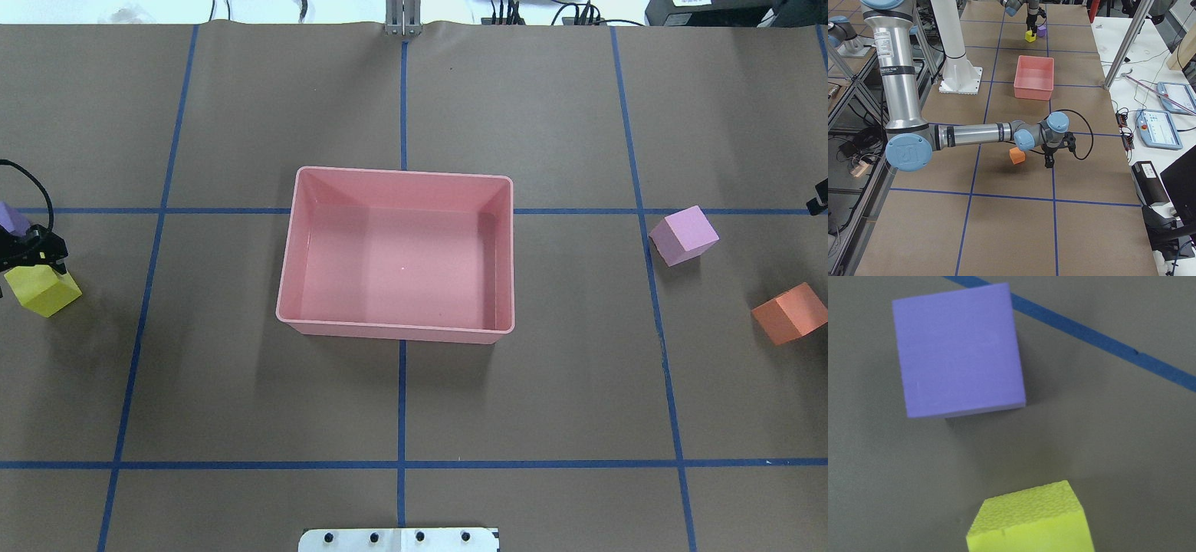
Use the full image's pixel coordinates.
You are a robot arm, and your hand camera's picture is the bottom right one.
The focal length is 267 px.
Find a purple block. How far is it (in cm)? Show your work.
Pixel: (957, 350)
Opposite edges: (899, 361), (1018, 344)
Span in pixels = sqrt((1018 - 899)^2 + (361 - 344)^2) = 120 px
Real span: about 6.0 cm
Depth = focal length * real span / span in pixels = 267 * 6.0 / 120 = 13.3 cm
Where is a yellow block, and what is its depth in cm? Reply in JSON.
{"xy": [1029, 523], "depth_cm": 12.1}
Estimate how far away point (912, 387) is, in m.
0.132
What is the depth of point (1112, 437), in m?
0.191
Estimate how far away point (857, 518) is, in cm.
20.2
